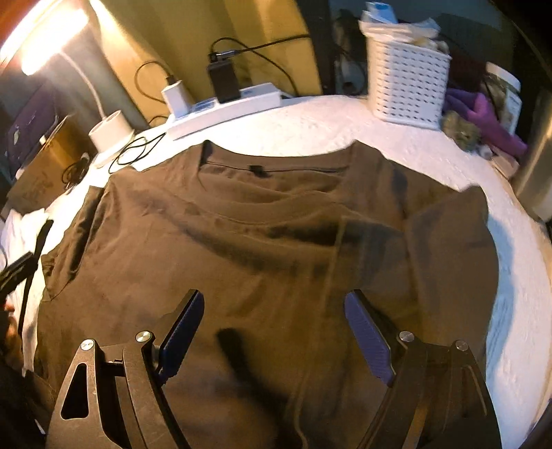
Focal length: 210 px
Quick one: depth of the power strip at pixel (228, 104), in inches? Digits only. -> 10.6
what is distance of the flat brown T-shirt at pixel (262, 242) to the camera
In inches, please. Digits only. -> 5.7
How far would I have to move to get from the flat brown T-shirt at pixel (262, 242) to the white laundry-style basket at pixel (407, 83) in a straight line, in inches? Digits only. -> 9.9
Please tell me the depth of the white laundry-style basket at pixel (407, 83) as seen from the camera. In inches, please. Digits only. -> 6.5
